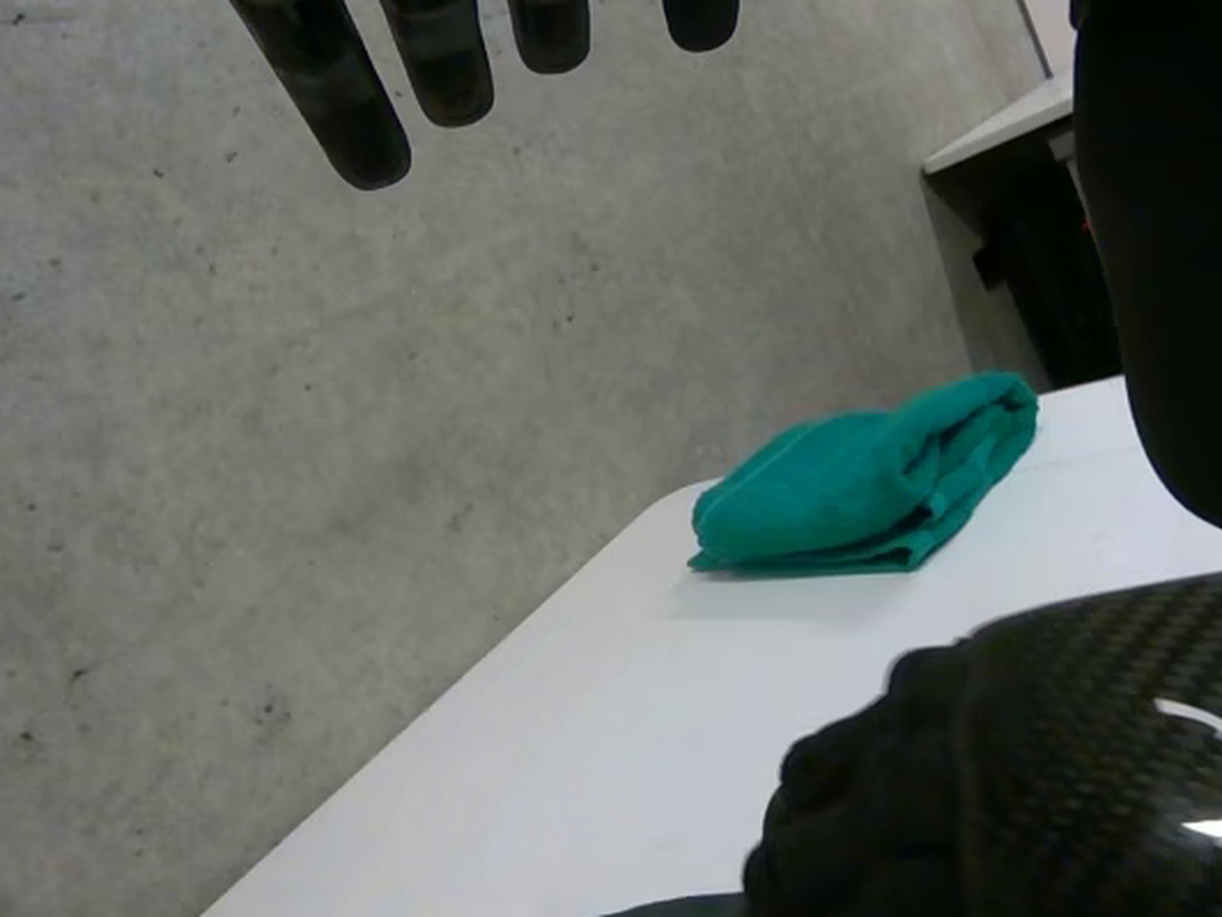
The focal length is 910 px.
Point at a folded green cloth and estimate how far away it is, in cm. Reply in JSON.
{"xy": [874, 486], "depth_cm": 54.0}
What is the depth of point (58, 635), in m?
0.539
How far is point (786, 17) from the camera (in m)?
1.415
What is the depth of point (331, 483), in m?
0.691
